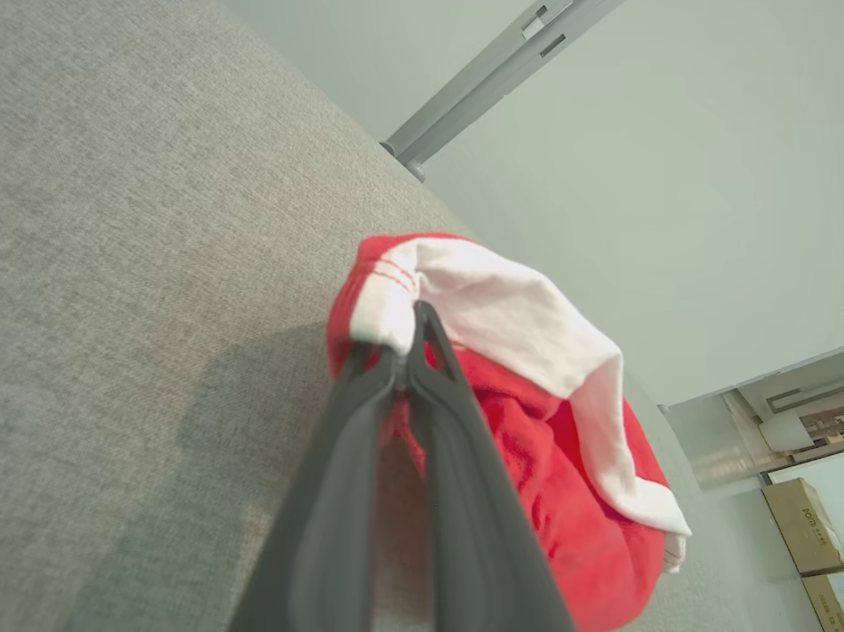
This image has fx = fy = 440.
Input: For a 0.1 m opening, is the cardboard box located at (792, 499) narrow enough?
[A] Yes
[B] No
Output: B
